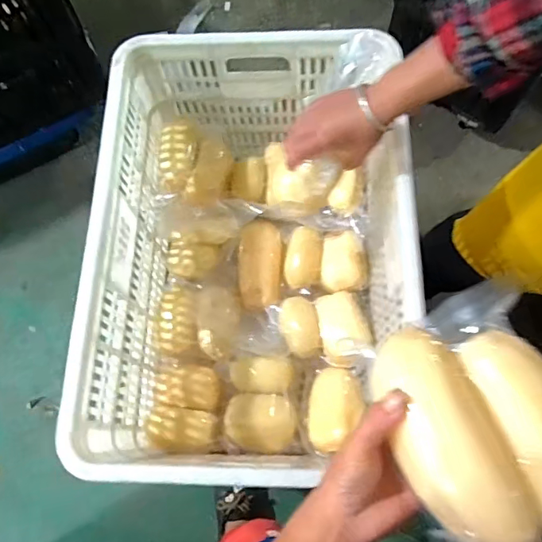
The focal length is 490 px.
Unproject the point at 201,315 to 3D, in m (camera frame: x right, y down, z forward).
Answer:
(-0.117, 0.075, 0.818)

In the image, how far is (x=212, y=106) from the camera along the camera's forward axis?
85.6 cm

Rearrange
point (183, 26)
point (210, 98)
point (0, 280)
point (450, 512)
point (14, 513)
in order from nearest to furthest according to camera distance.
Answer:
point (450, 512)
point (210, 98)
point (14, 513)
point (0, 280)
point (183, 26)

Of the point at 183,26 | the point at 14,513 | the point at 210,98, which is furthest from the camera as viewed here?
the point at 183,26

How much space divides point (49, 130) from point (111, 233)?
846 millimetres

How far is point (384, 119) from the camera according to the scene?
553 mm

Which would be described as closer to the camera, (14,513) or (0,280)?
(14,513)

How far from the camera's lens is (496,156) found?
142.7 cm

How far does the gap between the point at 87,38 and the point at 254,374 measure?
1108 millimetres

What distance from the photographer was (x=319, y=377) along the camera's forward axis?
800mm

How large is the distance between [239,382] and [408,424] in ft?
1.592

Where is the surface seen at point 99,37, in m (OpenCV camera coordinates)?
(-0.533, -0.726, 1.518)

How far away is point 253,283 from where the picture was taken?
0.845 meters

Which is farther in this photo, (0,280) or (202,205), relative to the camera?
(0,280)

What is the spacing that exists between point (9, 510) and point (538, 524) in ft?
4.298

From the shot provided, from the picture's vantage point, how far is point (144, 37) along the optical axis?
720 mm

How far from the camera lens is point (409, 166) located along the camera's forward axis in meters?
0.634

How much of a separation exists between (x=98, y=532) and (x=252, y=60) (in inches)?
44.19

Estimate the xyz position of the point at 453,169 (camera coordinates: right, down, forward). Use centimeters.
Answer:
(53.0, -29.5, 141.9)

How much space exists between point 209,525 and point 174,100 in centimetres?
106.8

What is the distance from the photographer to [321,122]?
57.4 centimetres

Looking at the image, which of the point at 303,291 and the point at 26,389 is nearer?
the point at 303,291

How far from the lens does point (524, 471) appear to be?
1.015ft
